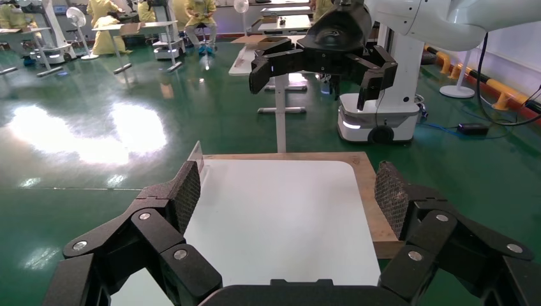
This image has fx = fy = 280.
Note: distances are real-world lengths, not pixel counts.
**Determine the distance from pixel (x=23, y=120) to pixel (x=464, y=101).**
17.4 ft

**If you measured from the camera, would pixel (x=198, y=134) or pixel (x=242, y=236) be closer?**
pixel (x=242, y=236)

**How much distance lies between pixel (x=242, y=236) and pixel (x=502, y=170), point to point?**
8.2 ft

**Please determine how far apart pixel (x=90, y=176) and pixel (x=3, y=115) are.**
6.8 ft

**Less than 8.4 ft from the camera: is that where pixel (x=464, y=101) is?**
no

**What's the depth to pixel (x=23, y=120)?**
10.6 ft

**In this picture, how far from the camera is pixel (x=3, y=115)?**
10.9 ft

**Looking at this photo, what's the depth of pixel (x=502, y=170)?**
7.4 ft

